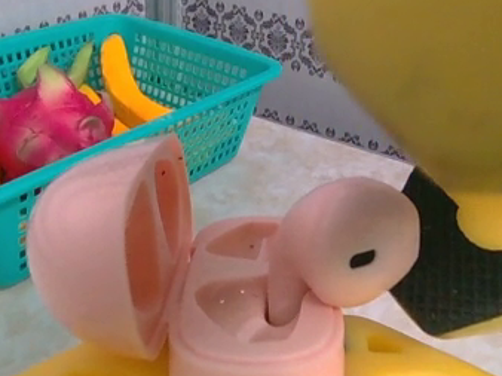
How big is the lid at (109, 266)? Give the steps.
True span: about 2.3 cm
Endpoints: (109, 150), (109, 349)
Span in the image = 349 - 150 = 199 px
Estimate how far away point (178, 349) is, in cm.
6.2
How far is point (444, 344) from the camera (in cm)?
40.7
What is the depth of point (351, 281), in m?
0.068
